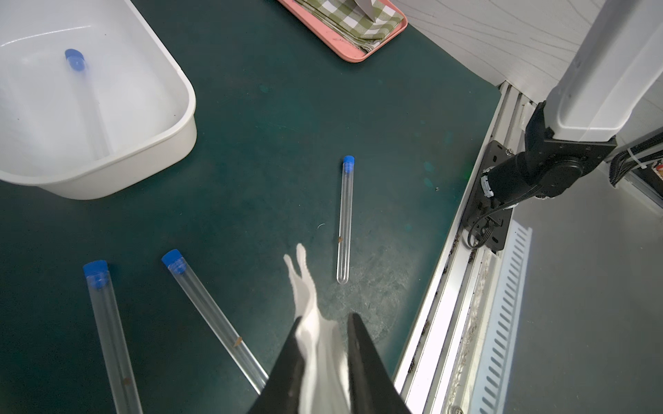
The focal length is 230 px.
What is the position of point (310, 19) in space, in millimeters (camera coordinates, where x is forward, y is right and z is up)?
(418, -31, 303)

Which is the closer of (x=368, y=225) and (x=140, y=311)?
(x=140, y=311)

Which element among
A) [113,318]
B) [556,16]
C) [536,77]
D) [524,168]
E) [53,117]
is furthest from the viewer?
[536,77]

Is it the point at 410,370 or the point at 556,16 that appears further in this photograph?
the point at 556,16

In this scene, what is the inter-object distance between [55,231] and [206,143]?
158mm

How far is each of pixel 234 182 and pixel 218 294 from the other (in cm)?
11.9

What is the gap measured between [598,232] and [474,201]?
28.2 centimetres

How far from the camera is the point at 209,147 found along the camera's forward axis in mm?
289

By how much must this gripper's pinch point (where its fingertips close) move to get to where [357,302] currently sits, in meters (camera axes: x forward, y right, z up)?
(0.175, 0.034, -0.061)

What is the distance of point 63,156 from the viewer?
24.1cm

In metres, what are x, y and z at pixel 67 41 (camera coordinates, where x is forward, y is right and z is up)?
(0.286, -0.322, 0.182)

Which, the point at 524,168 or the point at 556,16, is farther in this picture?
the point at 556,16

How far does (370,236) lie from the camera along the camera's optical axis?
30.5cm

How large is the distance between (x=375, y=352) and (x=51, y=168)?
341 mm

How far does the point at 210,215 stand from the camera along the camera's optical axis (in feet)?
0.855

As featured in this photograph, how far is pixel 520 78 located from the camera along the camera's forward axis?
1.731 ft

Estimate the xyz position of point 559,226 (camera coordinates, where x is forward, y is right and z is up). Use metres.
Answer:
(0.406, 0.406, -0.044)

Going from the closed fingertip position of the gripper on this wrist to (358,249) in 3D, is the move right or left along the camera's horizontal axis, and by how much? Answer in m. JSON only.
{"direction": "right", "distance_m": 0.038}

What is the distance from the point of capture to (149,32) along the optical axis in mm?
247

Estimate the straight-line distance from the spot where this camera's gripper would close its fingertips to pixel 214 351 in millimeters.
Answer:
183

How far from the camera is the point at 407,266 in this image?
304 millimetres

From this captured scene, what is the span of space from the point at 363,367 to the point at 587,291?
51.0cm

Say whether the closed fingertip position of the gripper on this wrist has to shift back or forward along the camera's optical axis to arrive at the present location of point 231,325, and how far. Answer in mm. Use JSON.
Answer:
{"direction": "forward", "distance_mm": 134}

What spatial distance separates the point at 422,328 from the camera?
280mm

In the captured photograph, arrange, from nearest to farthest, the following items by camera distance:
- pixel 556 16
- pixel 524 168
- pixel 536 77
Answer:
1. pixel 524 168
2. pixel 556 16
3. pixel 536 77

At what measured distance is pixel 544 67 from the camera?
493mm

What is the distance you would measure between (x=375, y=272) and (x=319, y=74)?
0.306 m
